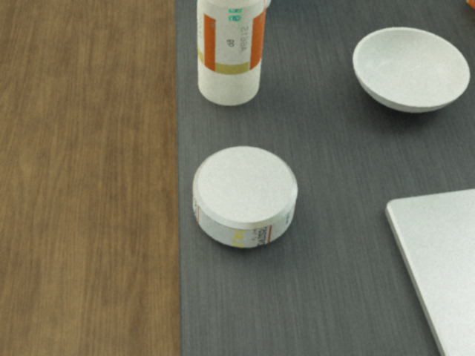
- Would you say the can at pixel x=244, y=196 lies more than 8.7 inches from where the camera is?
- yes
- Measure how far the can at pixel x=244, y=196 and the bowl at pixel x=410, y=69 are from each other. In inches, please. Roughly is fine.
- 10 inches
- Tell me: pixel x=469, y=206 or pixel x=169, y=183, which is nearer the camera?
- pixel x=469, y=206
- The bowl at pixel x=410, y=69 or pixel x=220, y=302: which one is nearer the camera?
- pixel x=220, y=302
- Distance of pixel x=43, y=142 relative to pixel x=169, y=183 (inches)? Roughly is fine.
- 13 inches
